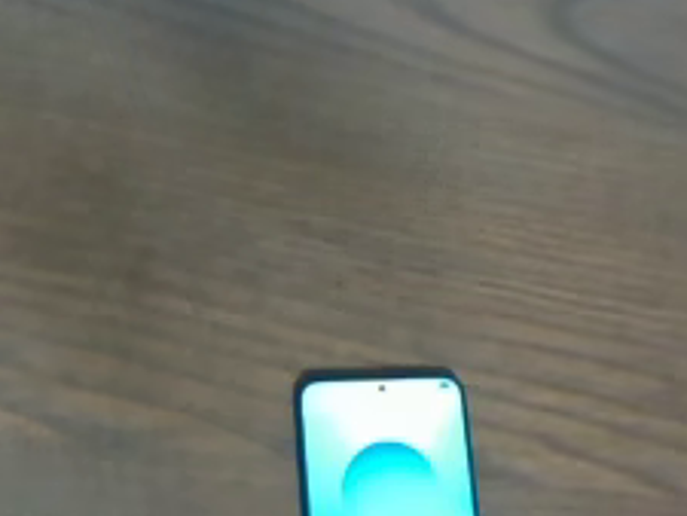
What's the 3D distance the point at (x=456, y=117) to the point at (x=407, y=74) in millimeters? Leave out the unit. 32
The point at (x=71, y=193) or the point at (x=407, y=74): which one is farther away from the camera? point at (x=407, y=74)
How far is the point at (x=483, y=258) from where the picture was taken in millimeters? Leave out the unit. 473
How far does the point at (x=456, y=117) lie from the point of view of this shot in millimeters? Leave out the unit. 494
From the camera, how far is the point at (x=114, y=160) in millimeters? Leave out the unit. 436
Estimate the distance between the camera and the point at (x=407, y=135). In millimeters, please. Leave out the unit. 483
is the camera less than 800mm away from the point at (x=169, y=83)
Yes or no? yes
